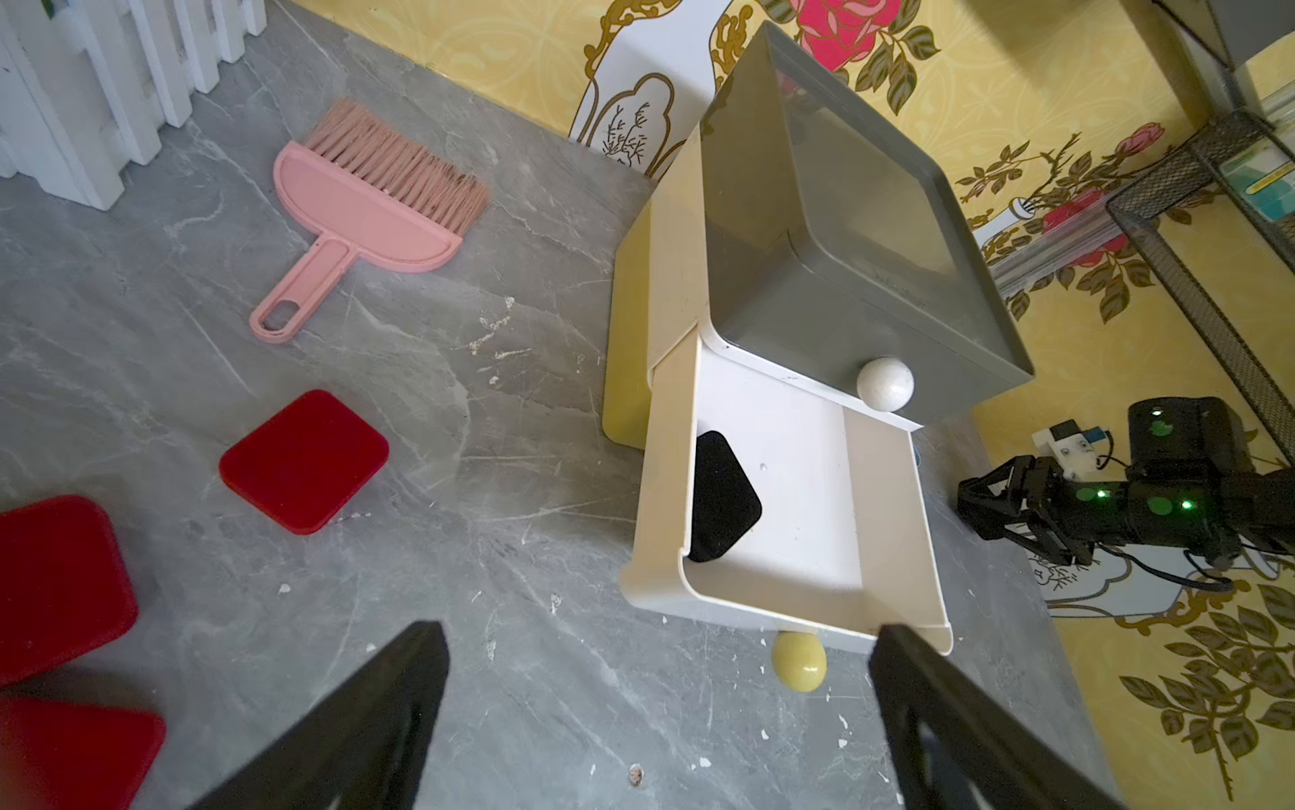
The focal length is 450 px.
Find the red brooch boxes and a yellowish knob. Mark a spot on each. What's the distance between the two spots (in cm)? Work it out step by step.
Red brooch boxes: pixel (304, 460), depth ≈ 23.8 cm
Yellowish knob: pixel (798, 659), depth ≈ 24.0 cm
Offset across the image ≈ 28.0 cm
Depth offset = 24.0 - 23.8 = 0.2 cm
Total distance = √(offset across the image² + depth offset²) = √(28.0² + 0.2²) = 28.0 cm
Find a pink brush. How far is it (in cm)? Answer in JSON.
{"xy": [378, 202], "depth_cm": 33.2}
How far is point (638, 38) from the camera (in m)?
0.443
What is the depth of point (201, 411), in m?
0.240
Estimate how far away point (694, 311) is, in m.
0.272
